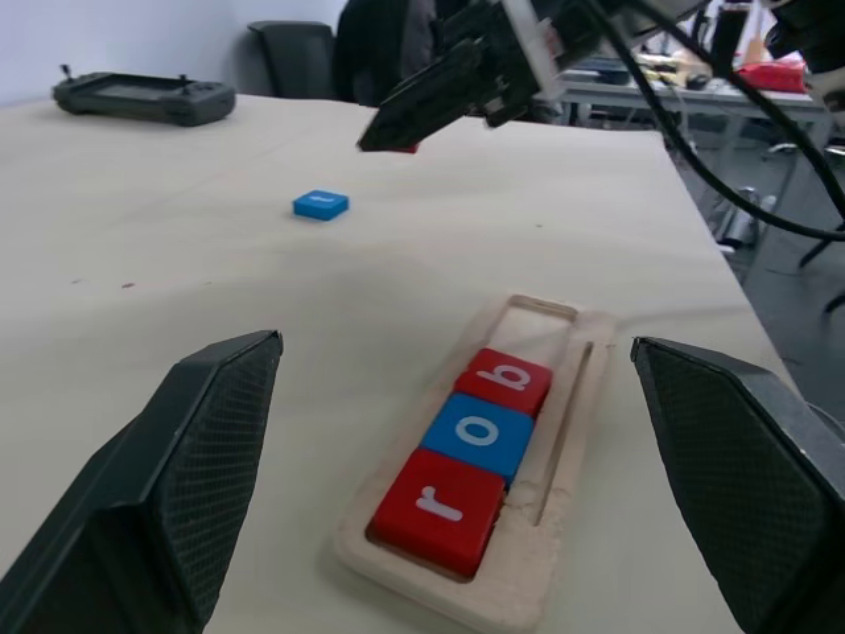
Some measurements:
How wide must the gripper open to fit around the blue block seen at (x=477, y=432) in cm? A rough figure will do. Don't use digits.
three centimetres

the depth at the blue block seen at (x=477, y=432) in cm? A rough figure will do. Don't use digits.
eighteen centimetres

